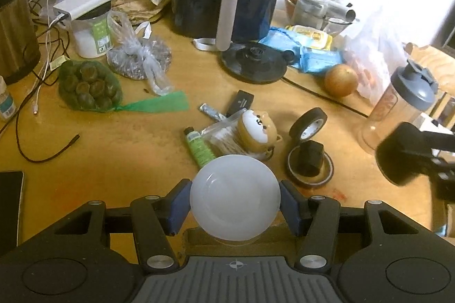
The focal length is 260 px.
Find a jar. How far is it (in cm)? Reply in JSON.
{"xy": [92, 33], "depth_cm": 44.2}
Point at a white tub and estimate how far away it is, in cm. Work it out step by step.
Pixel: (234, 200)
Opposite edges: (235, 154), (235, 241)
Apparent size = 241 - 154 = 87 px
Real size ≈ 4.7 cm
Distance = focal length * real size / apparent size = 260 * 4.7 / 87 = 14.0 cm
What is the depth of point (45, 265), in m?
0.047
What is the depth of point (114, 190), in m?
0.333
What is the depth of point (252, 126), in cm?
38.8
